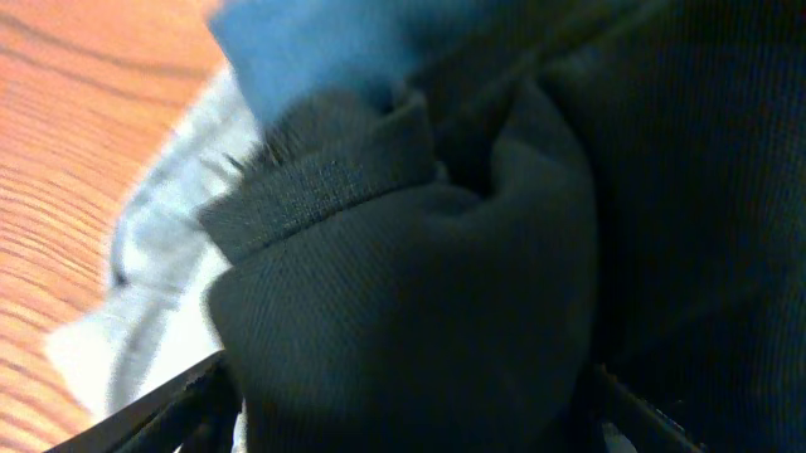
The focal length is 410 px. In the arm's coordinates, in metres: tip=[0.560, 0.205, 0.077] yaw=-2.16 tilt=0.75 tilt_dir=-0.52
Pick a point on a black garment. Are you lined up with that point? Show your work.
Black garment: at (416, 263)
Where the gripper would land if lowered vertically: (401, 371)
Gap right in the picture ≈ 0.004 m
Gap up in the picture ≈ 0.019 m
Picture right, in the arm's axes = (cos(yaw), sin(yaw)) = (cos(-2.16), sin(-2.16)) = (-0.556, -0.831)
Picture up, in the arm's axes = (-sin(yaw), cos(yaw)) = (0.831, -0.556)
Move = gap right · picture right + gap up · picture up = 0.004 · (-0.556, -0.831) + 0.019 · (0.831, -0.556) = (0.014, -0.014) m
New position = tip + move = (0.560, 0.205) + (0.014, -0.014) = (0.574, 0.191) m
Distance to move = √(0.014² + (-0.014)²) = 0.01980 m
Lined up (within 0.02 m)? 0.01980 < 0.02, so yes
